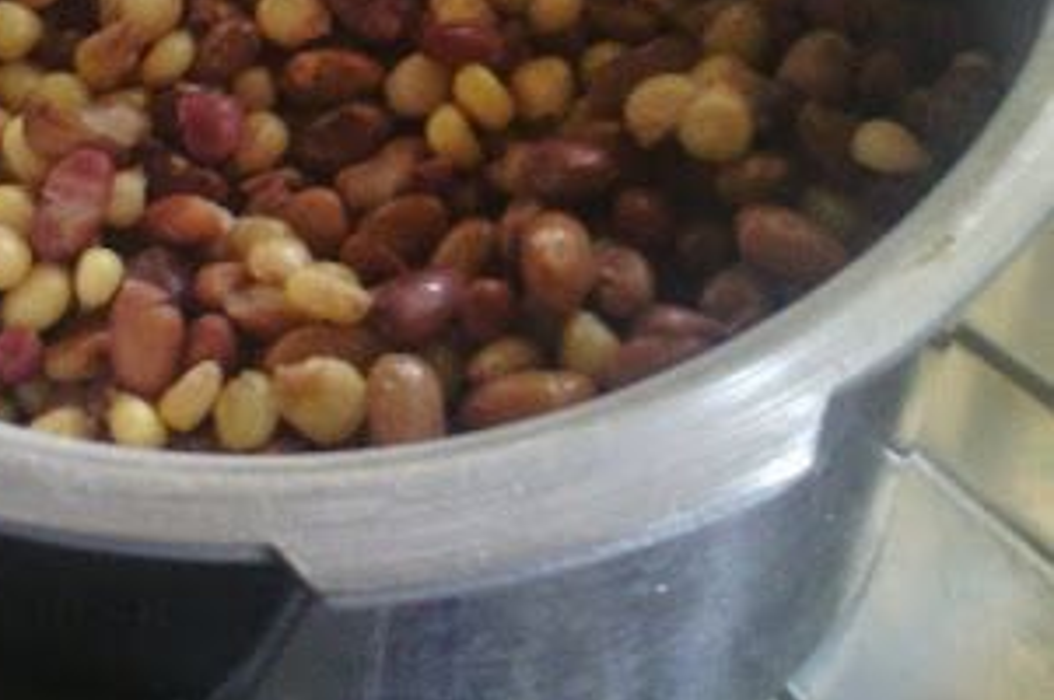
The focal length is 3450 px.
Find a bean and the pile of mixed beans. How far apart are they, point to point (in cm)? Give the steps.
Bean: pixel (523, 397), depth ≈ 48.9 cm
Pile of mixed beans: pixel (334, 78), depth ≈ 55.4 cm
Gap across the image ≈ 5.2 cm
Depth gap = 55.4 − 48.9 = 6.5 cm
Distance = √(gap across the image² + depth gap²) = √(5.2² + 6.5²) = 8.3 cm
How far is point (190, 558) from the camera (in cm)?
40.8
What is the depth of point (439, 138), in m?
0.547
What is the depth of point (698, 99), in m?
0.532
